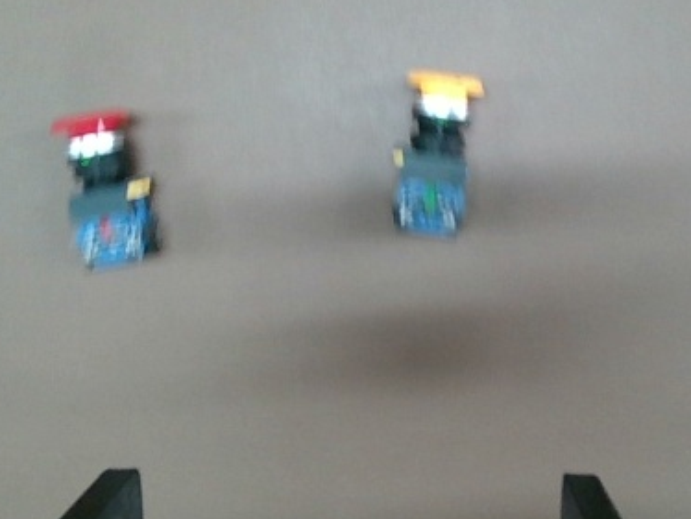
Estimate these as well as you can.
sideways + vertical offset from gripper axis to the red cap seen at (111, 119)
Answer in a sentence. Aligning the claw with the red cap seen at (111, 119) in the gripper frame takes 13.9 cm to the left and 9.4 cm up.
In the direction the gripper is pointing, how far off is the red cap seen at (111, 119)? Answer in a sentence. Depth-wise, along the approach, the red cap seen at (111, 119) lies in front of the fingers by 21.7 cm.
